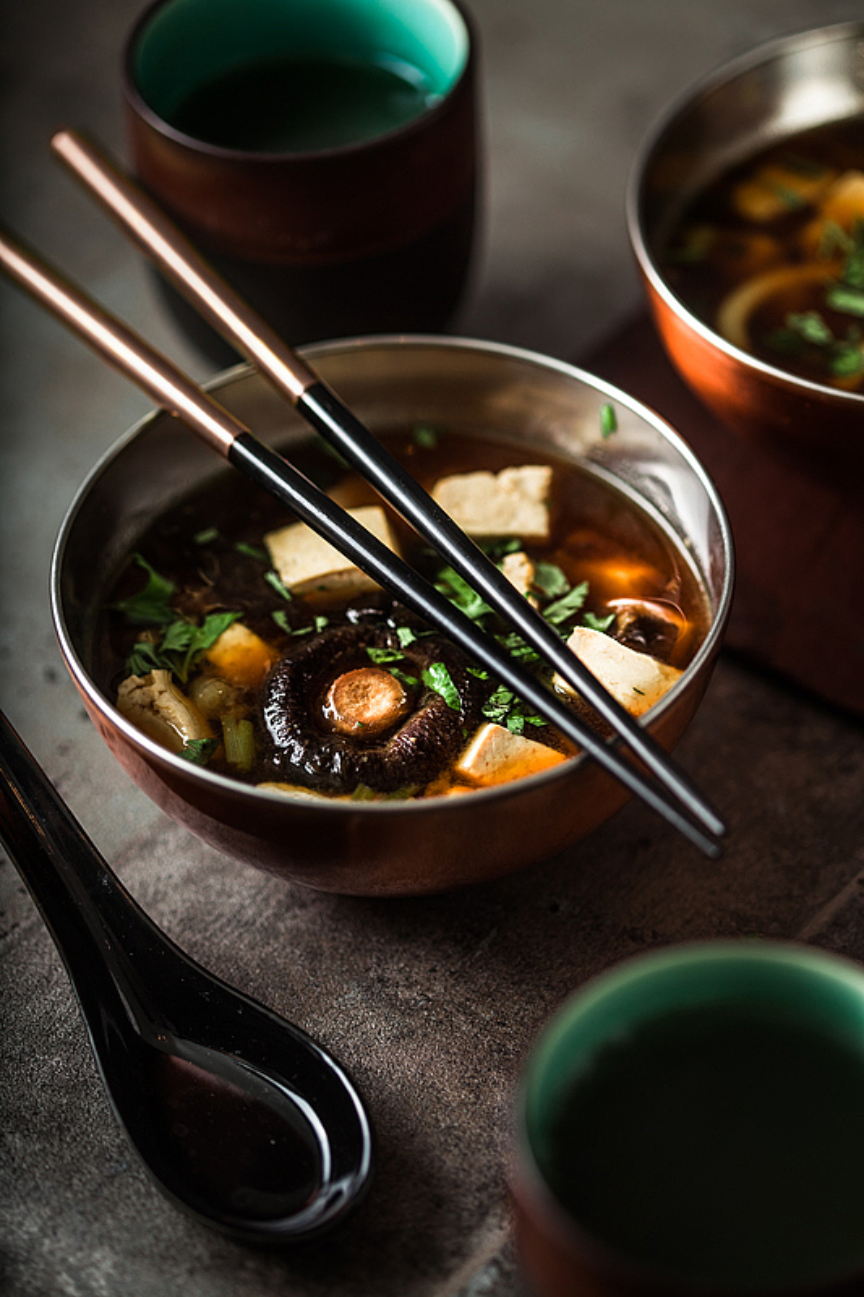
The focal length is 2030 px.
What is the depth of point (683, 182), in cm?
51.8
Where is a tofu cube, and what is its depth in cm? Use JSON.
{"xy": [321, 556], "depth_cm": 42.2}
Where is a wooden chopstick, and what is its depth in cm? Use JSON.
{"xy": [359, 446], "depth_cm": 40.0}
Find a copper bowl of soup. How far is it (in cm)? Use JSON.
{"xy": [237, 579], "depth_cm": 42.4}
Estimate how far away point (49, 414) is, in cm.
53.2
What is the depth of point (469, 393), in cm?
44.8
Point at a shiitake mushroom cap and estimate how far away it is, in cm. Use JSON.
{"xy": [362, 751], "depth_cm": 38.2}
